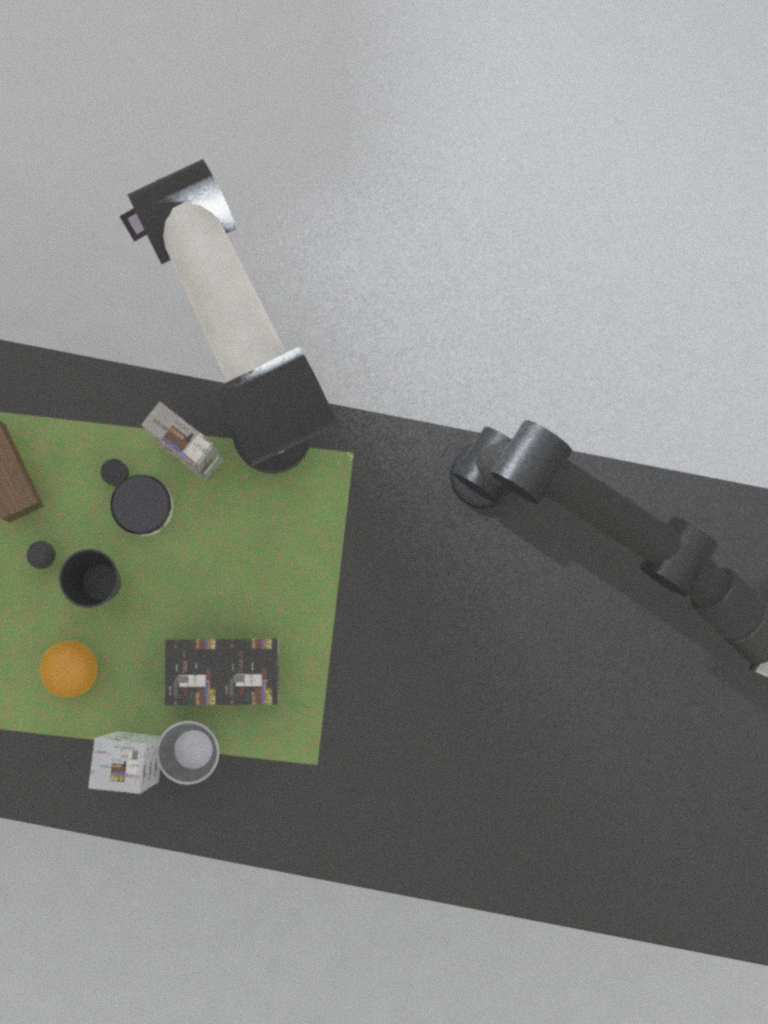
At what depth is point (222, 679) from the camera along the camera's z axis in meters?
2.11

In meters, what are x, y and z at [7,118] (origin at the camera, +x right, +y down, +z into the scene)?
(-0.745, -0.778, 3.063)

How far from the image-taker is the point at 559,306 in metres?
3.05

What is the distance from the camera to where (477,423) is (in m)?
3.02

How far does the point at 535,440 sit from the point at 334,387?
121.4 centimetres

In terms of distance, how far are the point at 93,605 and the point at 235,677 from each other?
21.5 centimetres

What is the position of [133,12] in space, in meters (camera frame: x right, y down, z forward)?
(-0.500, -0.997, 3.090)

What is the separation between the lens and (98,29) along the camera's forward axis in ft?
10.12

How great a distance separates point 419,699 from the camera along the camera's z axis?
217.5 centimetres

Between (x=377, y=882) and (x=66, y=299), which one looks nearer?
(x=377, y=882)

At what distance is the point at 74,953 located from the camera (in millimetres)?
2909

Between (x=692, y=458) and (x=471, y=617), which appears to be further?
(x=692, y=458)

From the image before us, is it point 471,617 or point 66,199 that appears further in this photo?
point 66,199

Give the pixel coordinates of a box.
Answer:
(222, 672)

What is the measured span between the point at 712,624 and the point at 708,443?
3.521 ft

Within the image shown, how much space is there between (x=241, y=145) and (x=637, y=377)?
2.976 feet

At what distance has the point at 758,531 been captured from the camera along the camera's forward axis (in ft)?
7.25

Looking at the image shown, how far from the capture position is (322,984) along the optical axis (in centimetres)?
291.4
